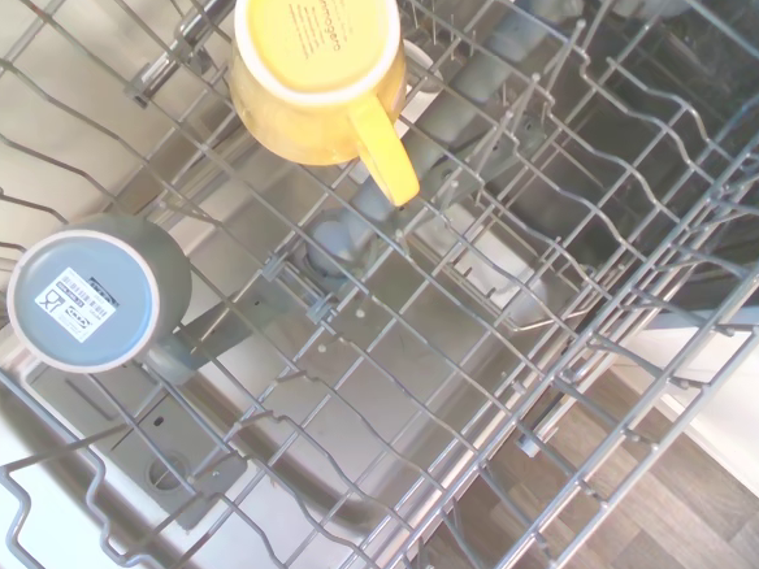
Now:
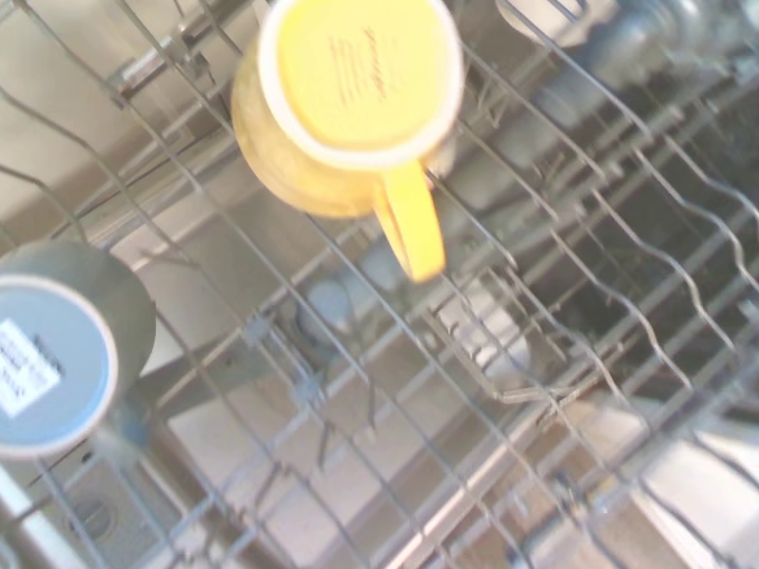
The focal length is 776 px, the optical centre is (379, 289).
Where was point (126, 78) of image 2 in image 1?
[144, 80]
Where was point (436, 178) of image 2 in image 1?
[411, 123]
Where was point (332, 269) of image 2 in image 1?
[331, 211]
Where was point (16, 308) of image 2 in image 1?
[73, 257]
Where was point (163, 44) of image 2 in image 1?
[171, 47]
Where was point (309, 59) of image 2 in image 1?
[275, 23]
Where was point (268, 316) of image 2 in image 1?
[282, 255]
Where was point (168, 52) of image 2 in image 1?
[176, 53]
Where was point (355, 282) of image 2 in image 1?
[352, 218]
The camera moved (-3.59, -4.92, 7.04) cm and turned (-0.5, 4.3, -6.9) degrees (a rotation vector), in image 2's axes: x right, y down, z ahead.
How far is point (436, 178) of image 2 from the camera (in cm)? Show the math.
In image 1: (411, 123)
Lens distortion: small
Without the rotation = (411, 123) rotated by (0.5, -4.3, 6.9) degrees = (373, 118)
Shift in x = 373 - 436 = -63 px
Pixels from centre = 373 - 379 = -6 px
Depth = (focal length * move right - pixels from centre * move ahead) / shift = (776 * (-3.59) - (-6) * 7.04) / (-63) = (-2785.84 - (-42.24)) / (-63) = -2743.6 / (-63) = 43.5 cm
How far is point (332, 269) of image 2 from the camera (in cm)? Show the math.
In image 1: (331, 211)
Lens distortion: small
Without the rotation = (331, 211) rotated by (0.5, -4.3, 6.9) degrees = (282, 195)
Shift in y = 195 - 269 = -74 px
Pixels from centre = 195 - 289 = -94 px
Depth = (focal length * move down - pixels from centre * move ahead) / shift = (776 * (-4.92) - (-94) * 7.04) / (-74) = (-3817.92 - (-661.76)) / (-74) = -3156.16 / (-74) = 42.7 cm
